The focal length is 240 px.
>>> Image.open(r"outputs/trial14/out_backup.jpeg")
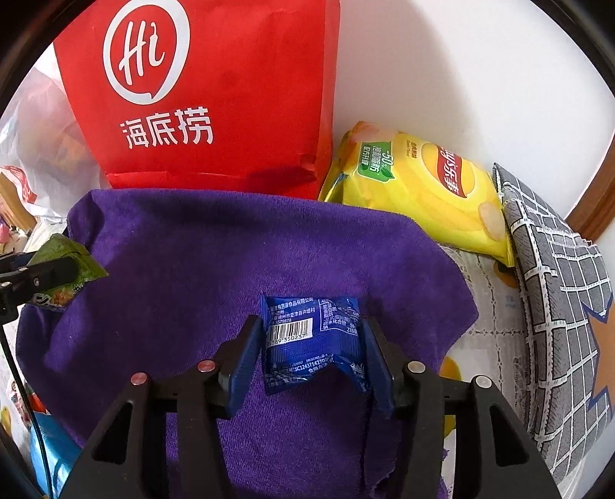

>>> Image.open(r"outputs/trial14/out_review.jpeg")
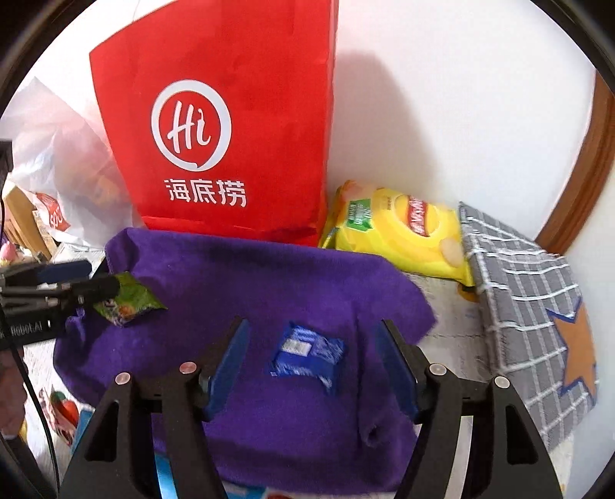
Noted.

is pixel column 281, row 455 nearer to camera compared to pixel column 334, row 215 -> yep
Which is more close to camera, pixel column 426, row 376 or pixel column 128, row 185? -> pixel column 426, row 376
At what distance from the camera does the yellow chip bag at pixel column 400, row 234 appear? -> 24.0 centimetres
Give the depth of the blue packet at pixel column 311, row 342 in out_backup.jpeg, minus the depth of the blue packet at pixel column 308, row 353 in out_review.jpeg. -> -7.6 centimetres
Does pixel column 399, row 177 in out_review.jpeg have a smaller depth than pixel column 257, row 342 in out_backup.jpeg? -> nope
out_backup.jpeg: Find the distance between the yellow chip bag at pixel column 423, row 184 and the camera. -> 16.2 centimetres
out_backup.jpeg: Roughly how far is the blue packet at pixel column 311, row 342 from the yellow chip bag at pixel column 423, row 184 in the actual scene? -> 14.2 centimetres
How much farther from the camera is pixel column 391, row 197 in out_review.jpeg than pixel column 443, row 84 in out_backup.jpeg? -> 10.4 centimetres
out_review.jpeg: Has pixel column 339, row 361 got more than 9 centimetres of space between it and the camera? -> yep
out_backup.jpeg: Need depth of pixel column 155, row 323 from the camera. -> 13.6 centimetres
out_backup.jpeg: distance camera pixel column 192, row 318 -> 14.0 centimetres
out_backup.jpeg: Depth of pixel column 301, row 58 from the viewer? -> 7.9 centimetres
